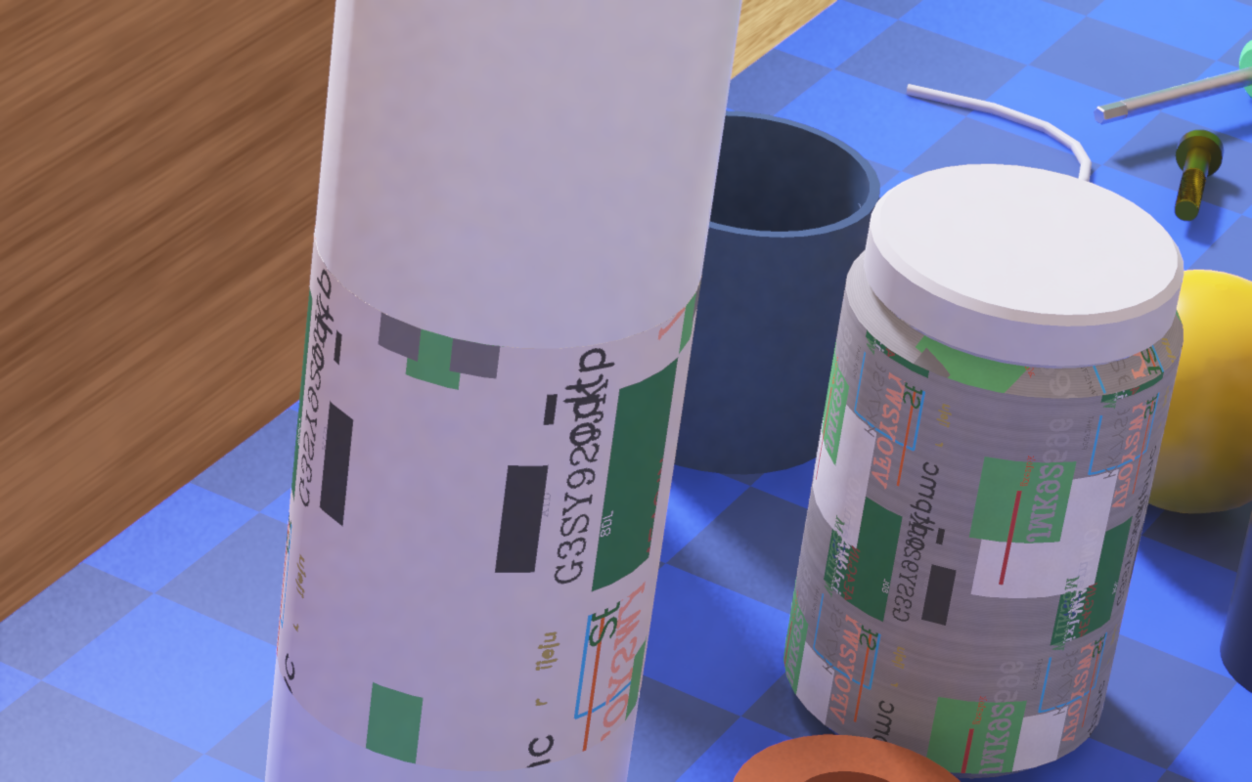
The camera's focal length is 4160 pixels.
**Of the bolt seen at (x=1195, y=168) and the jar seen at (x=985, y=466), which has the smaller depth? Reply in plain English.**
Closer: the jar

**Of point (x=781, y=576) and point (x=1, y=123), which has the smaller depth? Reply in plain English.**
Closer: point (x=781, y=576)

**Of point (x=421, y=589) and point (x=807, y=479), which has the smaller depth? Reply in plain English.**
Closer: point (x=421, y=589)

